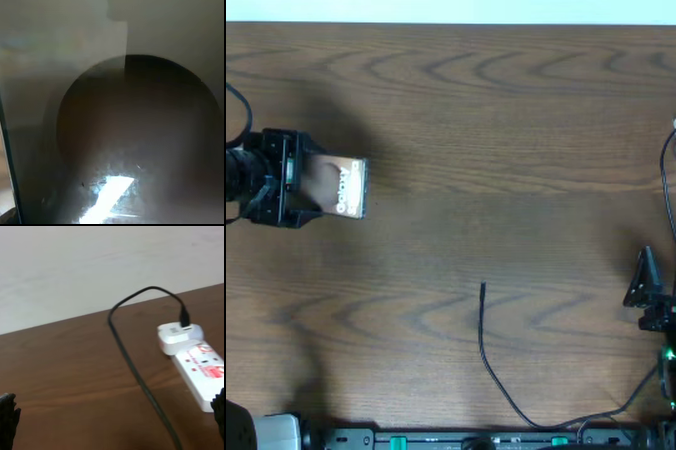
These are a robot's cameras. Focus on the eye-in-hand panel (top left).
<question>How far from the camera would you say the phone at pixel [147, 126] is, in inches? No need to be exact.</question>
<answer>Close to 3in.</answer>
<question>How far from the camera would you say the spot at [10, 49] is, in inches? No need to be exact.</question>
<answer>Close to 3in.</answer>
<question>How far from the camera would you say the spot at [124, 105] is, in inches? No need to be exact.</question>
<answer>Close to 3in.</answer>
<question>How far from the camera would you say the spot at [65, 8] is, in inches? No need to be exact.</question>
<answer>Close to 3in.</answer>
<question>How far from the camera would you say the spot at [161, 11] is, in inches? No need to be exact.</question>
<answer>Close to 3in.</answer>
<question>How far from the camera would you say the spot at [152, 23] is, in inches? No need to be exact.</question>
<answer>Close to 3in.</answer>
